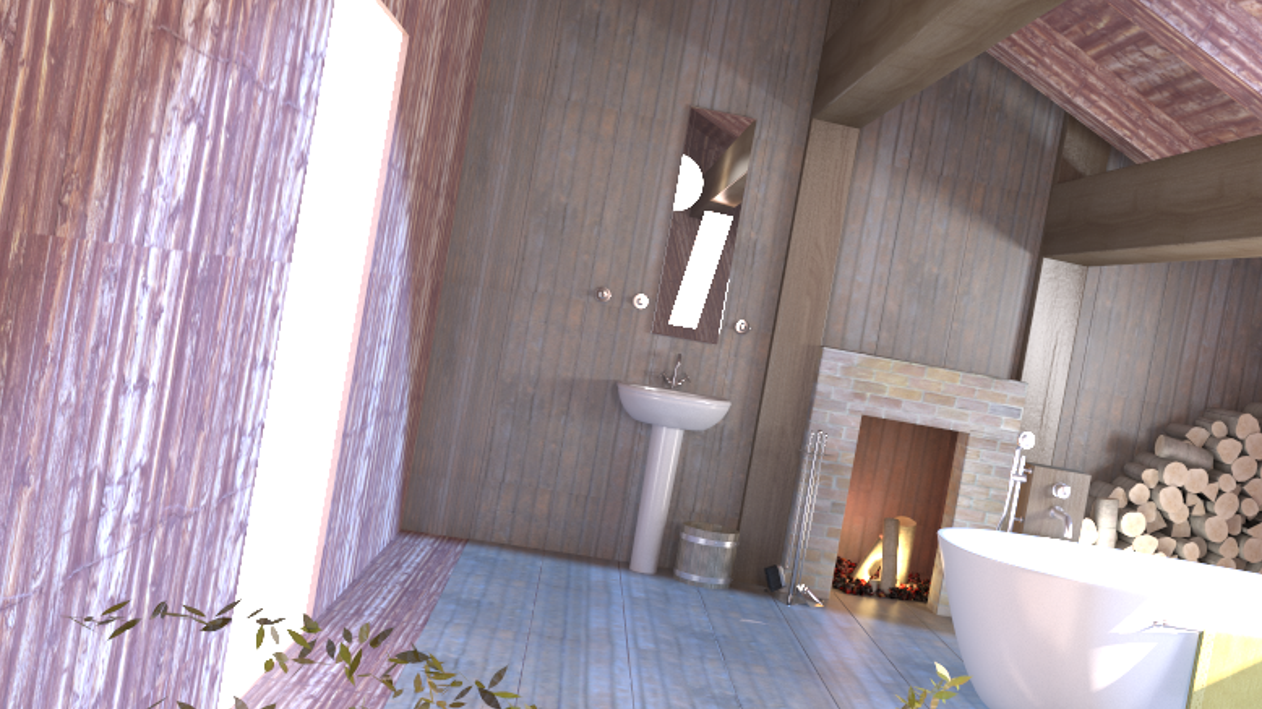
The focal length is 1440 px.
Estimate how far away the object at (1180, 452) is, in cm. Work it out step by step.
Edges: (1154, 442), (1213, 462)
Actual size ≈ 33.2 cm
Size in the image = sqrt((1213 - 1154)^2 + (462 - 442)^2) = 62 px
Distance = focal length * actual size / size in the image = 1440 * 33.2 / 62 = 771.1 cm
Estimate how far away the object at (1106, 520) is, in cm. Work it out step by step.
Edges: (1105, 497), (1105, 547)
Actual size ≈ 26.0 cm
Size in the image = 547 - 497 = 50 px
Distance = focal length * actual size / size in the image = 1440 * 26.0 / 50 = 748.8 cm
